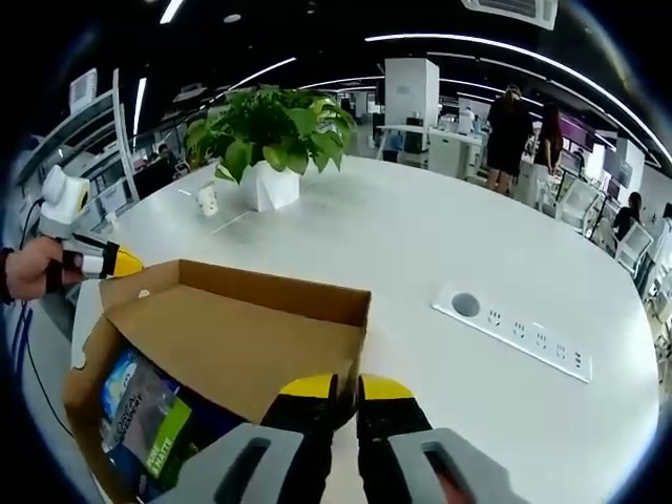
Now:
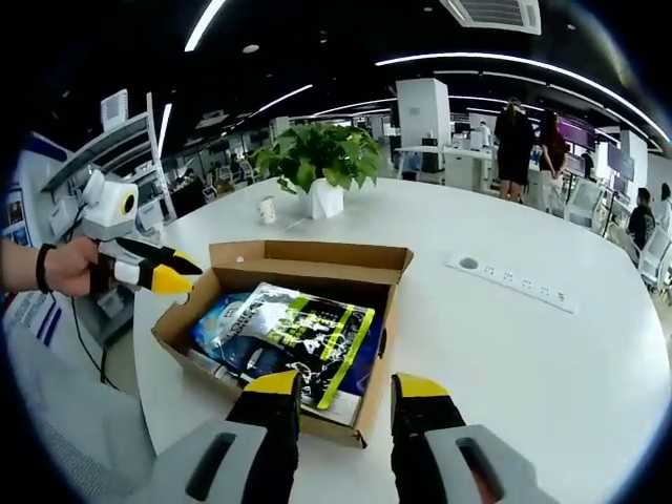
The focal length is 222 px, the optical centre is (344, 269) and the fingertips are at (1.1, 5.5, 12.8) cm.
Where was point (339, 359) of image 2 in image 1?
out of view
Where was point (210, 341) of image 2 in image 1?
[116, 414]
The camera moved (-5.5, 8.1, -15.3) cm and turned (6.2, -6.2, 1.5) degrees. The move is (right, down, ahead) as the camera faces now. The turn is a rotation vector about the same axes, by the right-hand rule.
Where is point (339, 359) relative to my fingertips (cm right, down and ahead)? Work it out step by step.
Same point in image 1: out of view, so can't triangulate
Depth ≈ 18.6 cm
Right of the camera ≈ -0.4 cm
Down from the camera ≈ 8.0 cm
Offset = (right, down, depth) − fingertips = (-0.4, 8.0, 18.6) − (1.1, 5.5, 12.8) = (-1.5, 2.5, 5.8) cm
Would closing now pinch that exact spot? no
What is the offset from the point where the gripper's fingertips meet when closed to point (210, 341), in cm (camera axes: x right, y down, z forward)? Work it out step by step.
Same point in image 1: (116, 414)
Lens distortion: too large to triangulate
Depth ≈ 26.1 cm
Right of the camera ≈ -19.0 cm
Down from the camera ≈ 10.2 cm
Offset = (right, down, depth) − fingertips = (-19.0, 10.2, 26.1) − (1.1, 5.5, 12.8) = (-20.1, 4.7, 13.3) cm
Would closing now pinch that exact spot? no
